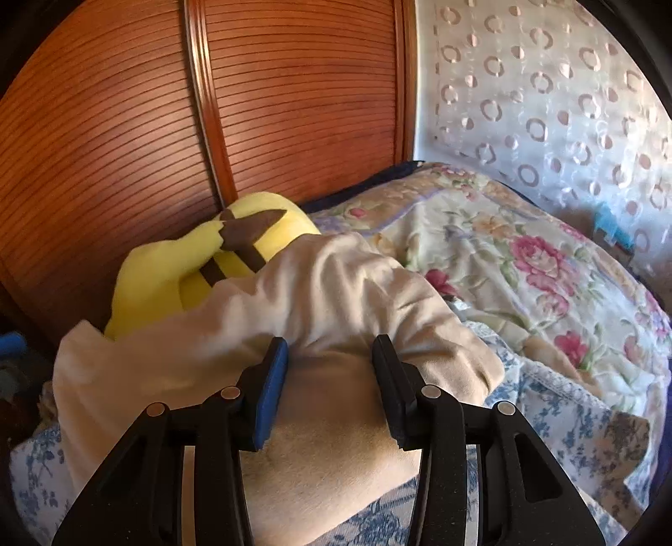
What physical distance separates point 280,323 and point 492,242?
72.8cm

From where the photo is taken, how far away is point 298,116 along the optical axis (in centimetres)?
58.7

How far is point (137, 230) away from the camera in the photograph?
494 mm

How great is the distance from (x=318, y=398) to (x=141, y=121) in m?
0.623

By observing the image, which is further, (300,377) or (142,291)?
(142,291)

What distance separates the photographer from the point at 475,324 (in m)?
0.383

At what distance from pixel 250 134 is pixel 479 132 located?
1536mm

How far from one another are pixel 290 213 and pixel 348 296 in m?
0.266

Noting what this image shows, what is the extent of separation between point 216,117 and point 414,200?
1.954 feet

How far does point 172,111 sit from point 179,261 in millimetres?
396

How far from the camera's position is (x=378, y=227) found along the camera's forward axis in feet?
2.085

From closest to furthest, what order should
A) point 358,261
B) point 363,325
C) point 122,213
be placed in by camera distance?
1. point 363,325
2. point 358,261
3. point 122,213

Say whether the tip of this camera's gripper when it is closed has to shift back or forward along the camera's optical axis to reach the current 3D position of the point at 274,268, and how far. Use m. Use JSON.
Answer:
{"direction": "forward", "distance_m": 0.028}

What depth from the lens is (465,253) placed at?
23.79 inches

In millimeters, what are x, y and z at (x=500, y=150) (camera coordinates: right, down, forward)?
(1112, -822, 1250)

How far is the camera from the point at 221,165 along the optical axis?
526 millimetres

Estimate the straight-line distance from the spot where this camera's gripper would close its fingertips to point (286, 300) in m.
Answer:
0.035

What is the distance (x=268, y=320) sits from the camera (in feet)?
0.423

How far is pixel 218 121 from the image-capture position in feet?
1.509

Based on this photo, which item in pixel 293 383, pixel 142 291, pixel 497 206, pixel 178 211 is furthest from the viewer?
pixel 497 206

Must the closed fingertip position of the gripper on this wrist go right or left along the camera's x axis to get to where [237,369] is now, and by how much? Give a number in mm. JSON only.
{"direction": "left", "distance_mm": 46}

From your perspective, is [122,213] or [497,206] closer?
[122,213]

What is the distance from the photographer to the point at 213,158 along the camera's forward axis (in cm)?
50.4

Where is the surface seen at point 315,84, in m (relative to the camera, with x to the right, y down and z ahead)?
(-0.036, -0.523, 0.554)

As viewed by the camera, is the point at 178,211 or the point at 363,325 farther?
the point at 178,211

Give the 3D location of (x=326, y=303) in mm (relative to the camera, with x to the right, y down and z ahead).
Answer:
(-1, 13, 133)

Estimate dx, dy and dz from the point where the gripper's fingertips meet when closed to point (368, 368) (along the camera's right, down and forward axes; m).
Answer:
(0.016, 0.003, -0.022)
